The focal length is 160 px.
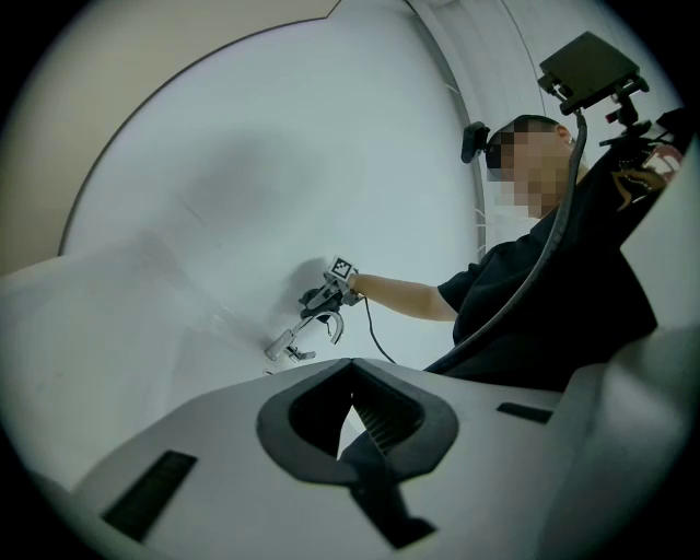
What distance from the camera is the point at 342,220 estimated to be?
0.568 metres

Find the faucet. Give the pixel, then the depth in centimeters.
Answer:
(278, 346), 50.4 centimeters

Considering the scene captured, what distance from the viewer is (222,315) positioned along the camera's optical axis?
0.413 metres

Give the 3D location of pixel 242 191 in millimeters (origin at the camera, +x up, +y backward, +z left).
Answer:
(236, -370, 291)

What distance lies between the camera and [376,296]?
0.487 m

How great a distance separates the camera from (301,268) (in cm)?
53.4

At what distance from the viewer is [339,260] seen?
0.516 m

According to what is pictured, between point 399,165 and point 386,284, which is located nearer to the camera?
point 386,284

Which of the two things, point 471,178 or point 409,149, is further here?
point 471,178

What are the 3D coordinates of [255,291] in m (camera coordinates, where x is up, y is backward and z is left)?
(-0.039, -0.466, 0.290)

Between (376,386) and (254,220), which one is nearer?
(376,386)

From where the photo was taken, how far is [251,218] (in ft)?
1.330

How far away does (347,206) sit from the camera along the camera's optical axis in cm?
56.2

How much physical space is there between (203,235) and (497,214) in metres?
2.114

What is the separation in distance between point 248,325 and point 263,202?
37.8 cm

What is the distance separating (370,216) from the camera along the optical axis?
24.85 inches

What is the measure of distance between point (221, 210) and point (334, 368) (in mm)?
484

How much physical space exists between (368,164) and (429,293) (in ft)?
1.700
